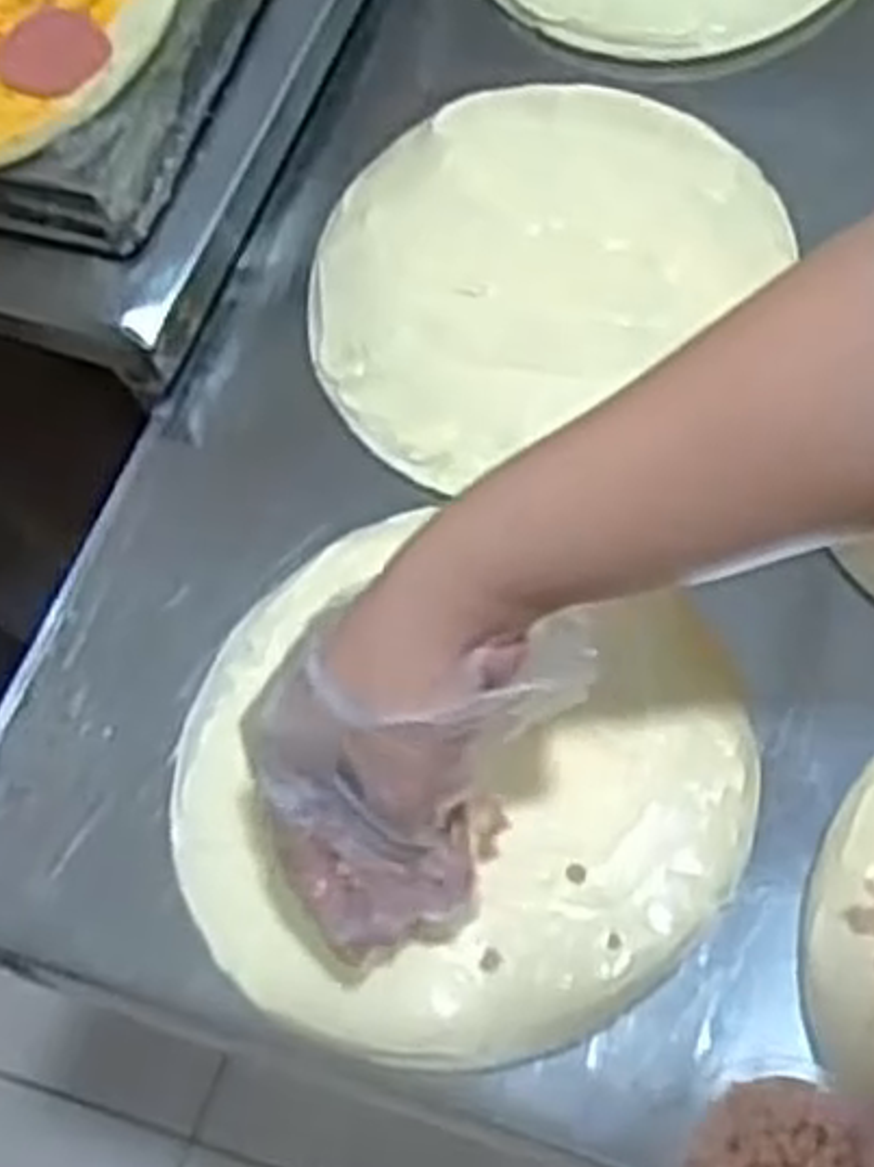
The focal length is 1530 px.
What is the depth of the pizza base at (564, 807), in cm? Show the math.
Endpoints: (170, 792), (761, 792)
Physical span ≈ 21.2 cm
Span in pixels = 761 - 170 = 591 px
Distance from the camera = focal length × physical span / span in pixels = 1530 × 21.2 / 591 = 54.9 cm
